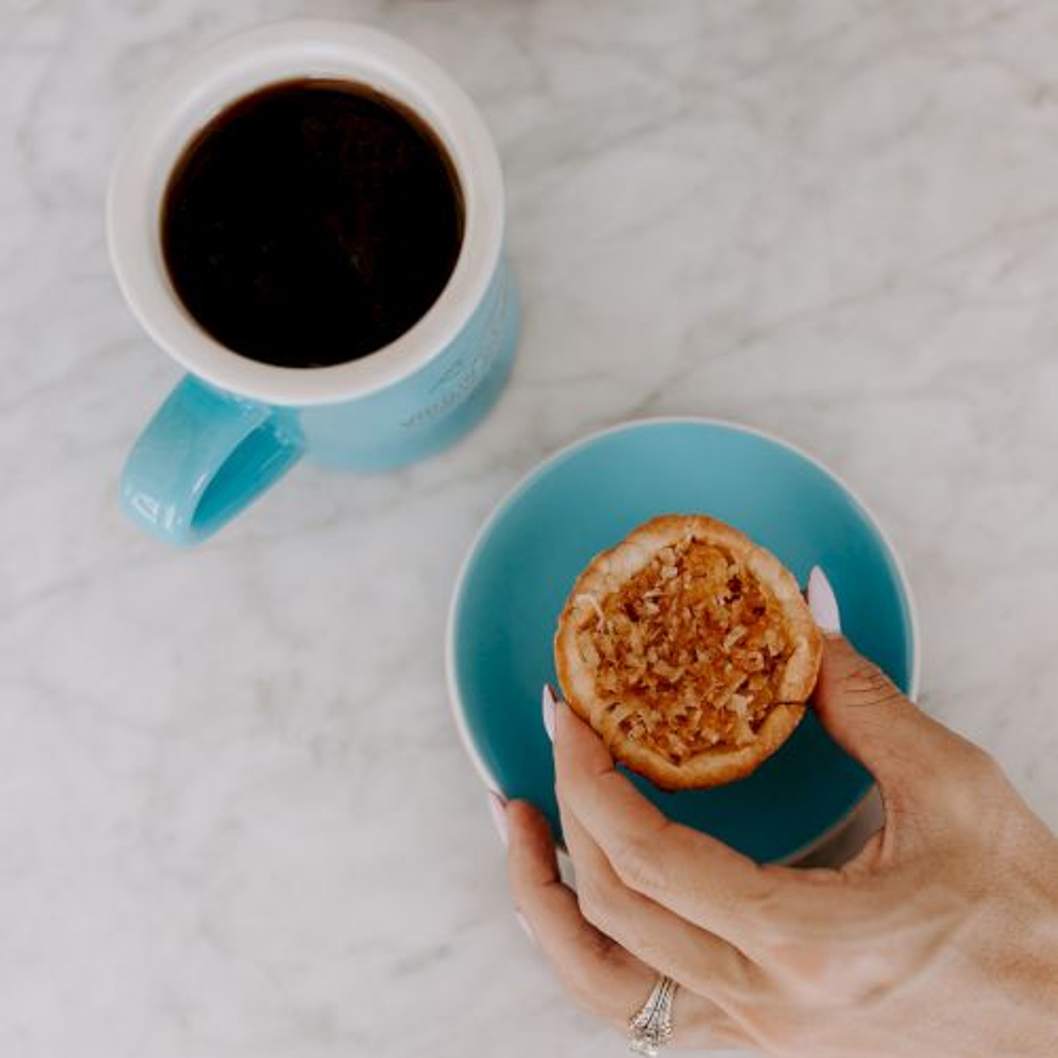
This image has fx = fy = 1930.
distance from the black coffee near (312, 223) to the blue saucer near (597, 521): 0.125 m
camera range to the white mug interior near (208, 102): 0.467 m
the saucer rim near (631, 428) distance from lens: 0.540 m
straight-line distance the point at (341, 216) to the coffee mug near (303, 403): 0.054 m
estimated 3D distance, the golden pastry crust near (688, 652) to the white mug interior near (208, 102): 0.181 m
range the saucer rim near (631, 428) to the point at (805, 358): 0.067 m
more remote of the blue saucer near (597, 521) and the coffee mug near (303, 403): the blue saucer
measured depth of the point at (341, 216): 0.480 m
